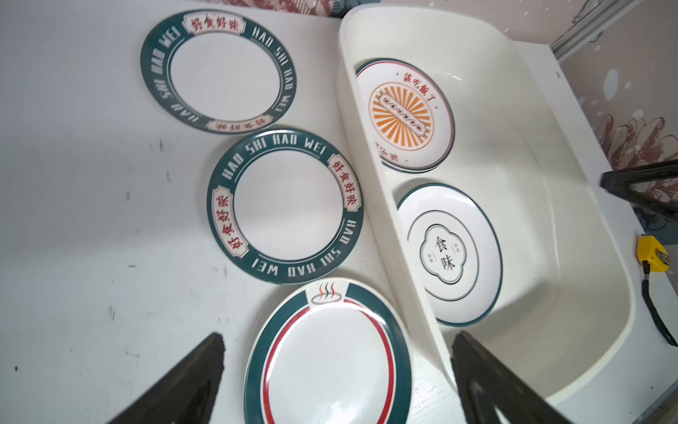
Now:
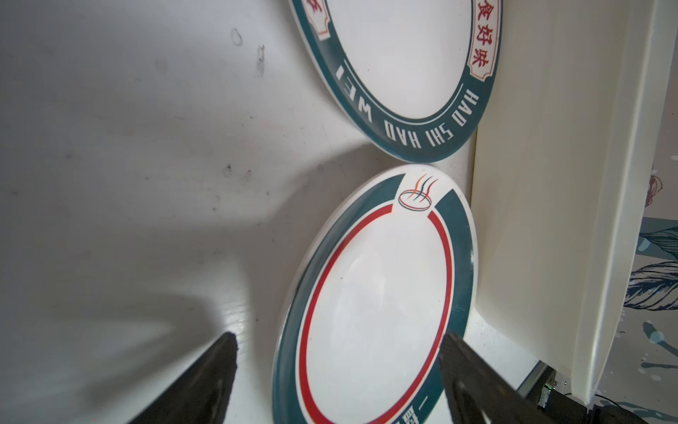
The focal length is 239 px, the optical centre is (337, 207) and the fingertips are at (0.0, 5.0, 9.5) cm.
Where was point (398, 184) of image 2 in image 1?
[305, 296]
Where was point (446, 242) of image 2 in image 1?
[365, 311]
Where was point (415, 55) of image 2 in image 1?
[303, 225]
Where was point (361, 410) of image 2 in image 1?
out of view
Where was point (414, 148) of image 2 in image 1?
[310, 273]
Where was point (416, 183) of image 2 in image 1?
[319, 290]
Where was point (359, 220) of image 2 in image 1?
[283, 326]
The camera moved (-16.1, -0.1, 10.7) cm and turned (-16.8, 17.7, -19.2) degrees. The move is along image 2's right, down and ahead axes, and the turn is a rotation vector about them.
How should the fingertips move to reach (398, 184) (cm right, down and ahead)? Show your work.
Same point in image 1: (305, 296)
Lens distortion: small
With the camera's turn undone = (305, 296) rotated by (16.8, -17.7, 19.2) degrees = (211, 199)
Disparity in x = 211 - 398 = -187 px
Pixels from centre = 211 - 337 = -126 px
Depth = (focal length * move right - pixels from centre * move ahead) / disparity = (239 * (-16.1) - (-126) * 10.7) / (-187) = (-3847.9 - (-1348.2)) / (-187) = -2499.7 / (-187) = 13.4 cm
Right of the camera = (x - centre x) * depth / focal length = (398 - 337) * 13.4 / 239 = 3.4 cm
Down from the camera = (y - centre y) * depth / focal length = (184 - 207) * 13.4 / 239 = -1.3 cm
Offset = (right, down, depth) - fingertips = (3.4, -1.3, 13.4) - (0.0, 5.0, 9.5) = (3.4, -6.3, 3.9) cm
Between the fingers? no
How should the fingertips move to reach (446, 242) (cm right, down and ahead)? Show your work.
Same point in image 1: (365, 311)
Lens distortion: small
With the camera's turn undone = (365, 311) rotated by (16.8, -17.7, 19.2) degrees = (269, 229)
Disparity in x = 269 - 446 = -177 px
Pixels from centre = 269 - 337 = -68 px
Depth = (focal length * move right - pixels from centre * move ahead) / disparity = (239 * (-16.1) - (-68) * 10.7) / (-177) = (-3847.9 - (-727.6)) / (-177) = -3120.3 / (-177) = 17.6 cm
Right of the camera ~ 8.0 cm
Down from the camera ~ 2.4 cm
Offset = (right, down, depth) - fingertips = (8.0, 2.4, 17.6) - (0.0, 5.0, 9.5) = (8.0, -2.6, 8.1) cm
Between the fingers? no
